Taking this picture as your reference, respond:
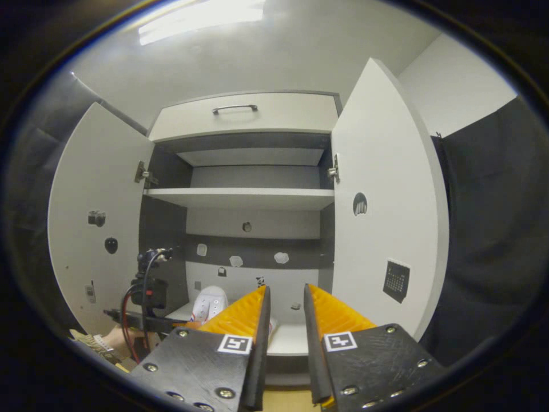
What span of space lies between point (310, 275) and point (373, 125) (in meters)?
0.552

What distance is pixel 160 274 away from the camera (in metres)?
0.457

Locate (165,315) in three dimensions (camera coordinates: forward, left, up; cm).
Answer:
(42.7, 37.1, -40.5)

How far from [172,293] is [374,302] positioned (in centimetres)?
62.0

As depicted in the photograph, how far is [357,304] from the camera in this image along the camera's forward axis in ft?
0.677

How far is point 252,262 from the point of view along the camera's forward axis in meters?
0.608

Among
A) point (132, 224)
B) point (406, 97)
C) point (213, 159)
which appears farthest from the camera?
point (213, 159)

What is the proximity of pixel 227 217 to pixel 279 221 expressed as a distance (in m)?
0.190

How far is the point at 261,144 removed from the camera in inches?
17.97

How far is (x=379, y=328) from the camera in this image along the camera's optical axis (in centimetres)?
6.1

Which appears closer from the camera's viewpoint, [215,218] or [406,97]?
[406,97]

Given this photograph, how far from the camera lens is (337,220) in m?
0.338

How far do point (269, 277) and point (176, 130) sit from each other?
59.5 cm

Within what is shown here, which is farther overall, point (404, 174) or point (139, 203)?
point (139, 203)

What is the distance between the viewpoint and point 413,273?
0.110 m

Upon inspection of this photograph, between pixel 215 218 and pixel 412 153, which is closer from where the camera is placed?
pixel 412 153

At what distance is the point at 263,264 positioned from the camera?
60.3 centimetres

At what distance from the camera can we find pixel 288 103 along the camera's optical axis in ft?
1.317

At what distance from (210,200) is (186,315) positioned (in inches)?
18.53

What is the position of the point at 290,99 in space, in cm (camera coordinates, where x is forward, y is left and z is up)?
(40.6, -3.9, 31.9)

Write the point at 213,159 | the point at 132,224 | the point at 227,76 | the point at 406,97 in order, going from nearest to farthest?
1. the point at 406,97
2. the point at 132,224
3. the point at 213,159
4. the point at 227,76

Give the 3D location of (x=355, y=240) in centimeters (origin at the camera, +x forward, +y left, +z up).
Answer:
(24.9, -12.0, -5.8)

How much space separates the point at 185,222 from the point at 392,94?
725 millimetres
